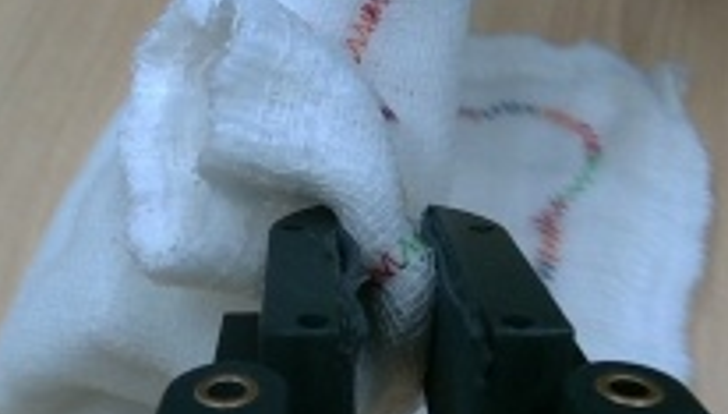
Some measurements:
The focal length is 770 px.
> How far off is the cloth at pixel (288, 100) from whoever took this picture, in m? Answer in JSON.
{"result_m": 0.097}
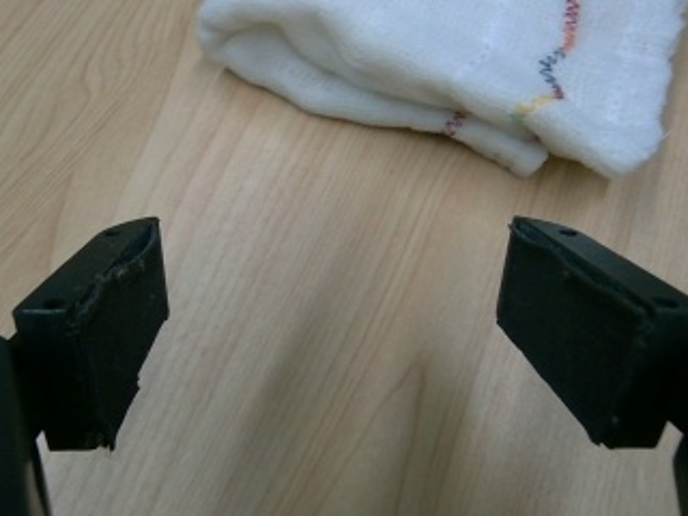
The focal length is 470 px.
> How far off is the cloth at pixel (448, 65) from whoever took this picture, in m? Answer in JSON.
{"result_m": 0.137}
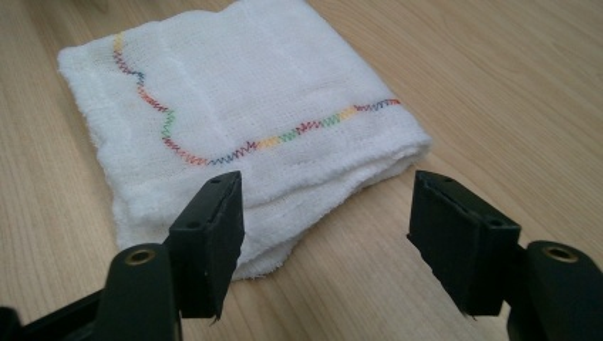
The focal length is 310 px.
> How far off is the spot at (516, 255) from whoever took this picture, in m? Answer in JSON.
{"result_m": 0.067}
